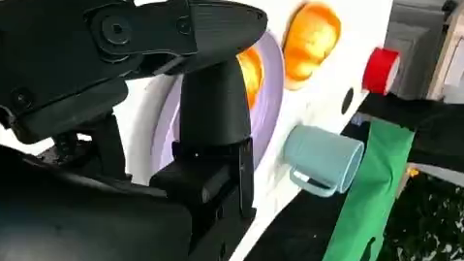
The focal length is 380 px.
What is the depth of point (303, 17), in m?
0.429
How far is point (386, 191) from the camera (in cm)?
104.7
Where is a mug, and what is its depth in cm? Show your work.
Position in the image: (318, 153)
Edge pixels: (283, 150), (354, 173)
Size in the image = √((354 − 283)² + (173 − 150)²) = 75 px
True size ≈ 11.5 cm
Depth = focal length × true size ÷ size in the image = 380 × 11.5 ÷ 75 = 58.3 cm
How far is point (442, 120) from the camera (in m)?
1.315
